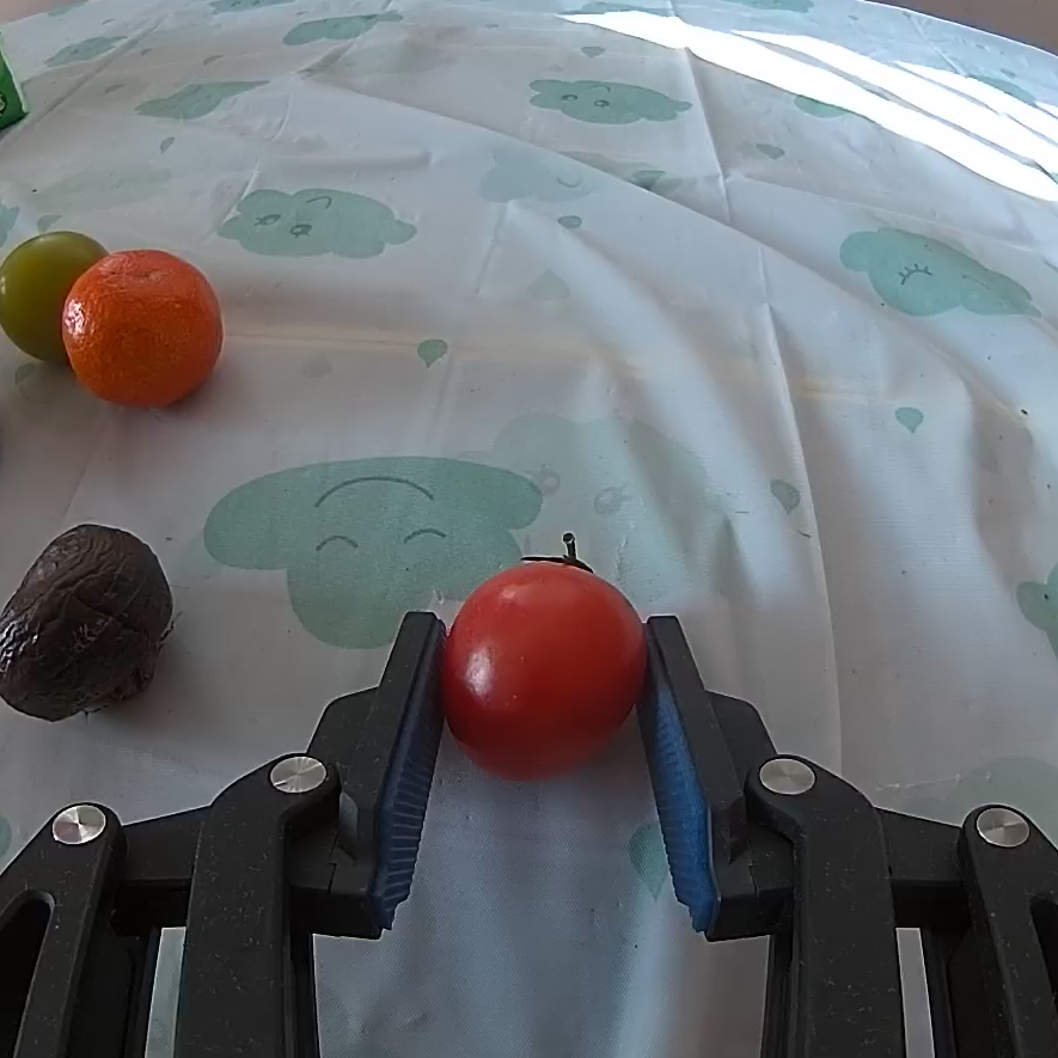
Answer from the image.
If I crop a thin strip at a time from the left side, which of the red tomato at (542, 668) or the green tomato at (37, 274) stays in the picture longer?

the red tomato

Which of the green tomato at (37, 274) or the dark fruit at (77, 636) leaves more empty space between itself and the bottom of the image?

the green tomato

Which side of the green tomato at (37, 274) would you tap to send it toward the middle of the picture, right or left?

left

Trimming the image upward from its lower edge, which of the green tomato at (37, 274) or the red tomato at (542, 668) is the first to be trimmed off?

the red tomato

If you cut the photo vertically between the dark fruit at (77, 636) and the red tomato at (542, 668), would the red tomato at (542, 668) be on the left-hand piece?

no

If air were blown at the dark fruit at (77, 636) from the outside inward toward the photo's middle, which way would the dark fruit at (77, 636) be pushed, right or left?

right

